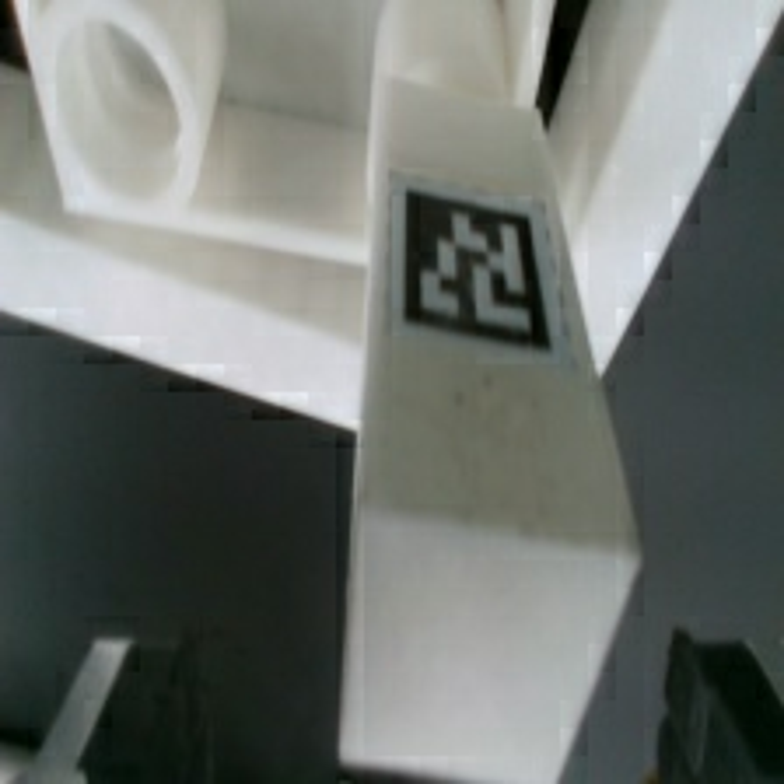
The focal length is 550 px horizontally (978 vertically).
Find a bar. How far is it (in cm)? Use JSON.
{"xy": [474, 386], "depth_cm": 6.8}
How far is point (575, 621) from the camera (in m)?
0.063
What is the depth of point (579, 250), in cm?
12.8
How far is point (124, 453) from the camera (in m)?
0.213
